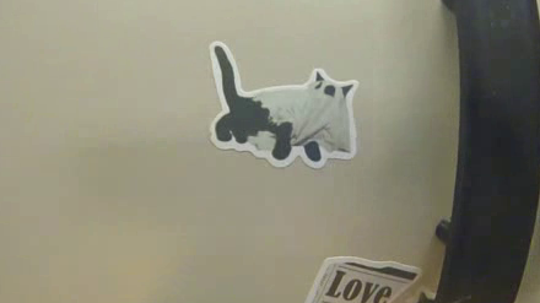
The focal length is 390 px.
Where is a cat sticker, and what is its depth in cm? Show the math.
Pixel: (289, 117)
Opposite edges: (218, 96), (356, 134)
Apparent size = √((356 − 218)² + (134 − 96)²) = 143 px
Real size ≈ 5.1 cm
Distance = focal length × real size ÷ apparent size = 390 × 5.1 ÷ 143 = 13.9 cm
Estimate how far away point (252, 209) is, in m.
0.138
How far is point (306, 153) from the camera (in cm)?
13.6
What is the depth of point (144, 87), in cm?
13.7
